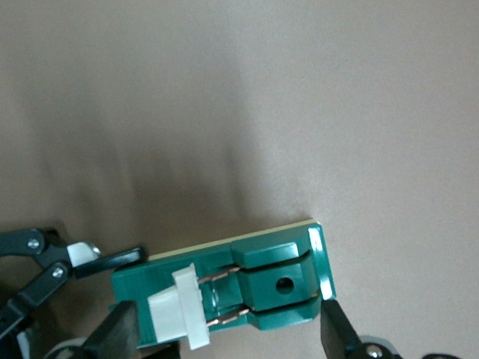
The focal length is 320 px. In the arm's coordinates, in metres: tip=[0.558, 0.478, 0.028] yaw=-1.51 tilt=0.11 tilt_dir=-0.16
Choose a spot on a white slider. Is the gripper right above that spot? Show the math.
White slider: pixel (179, 308)
Going straight down, the gripper lands at: (228, 312)
Gap right in the image ~ -0.023 m
Gap up in the image ~ 0.006 m
Image right, in the arm's axes = (cos(yaw), sin(yaw)) = (cos(-1.51), sin(-1.51)) = (0.061, -0.998)
Image up, in the arm's axes = (-sin(yaw), cos(yaw)) = (0.998, 0.061)
Move = gap right * image right + gap up * image up = -0.023 * (0.061, -0.998) + 0.006 * (0.998, 0.061) = (0.005, 0.023) m
Target = tip + move = (0.558, 0.478) + (0.005, 0.023) = (0.563, 0.501) m
Distance to move = sqrt(0.005**2 + 0.023**2) = 0.024 m
Lined up (within 0.02 m)? 0.024 >= 0.02, so no
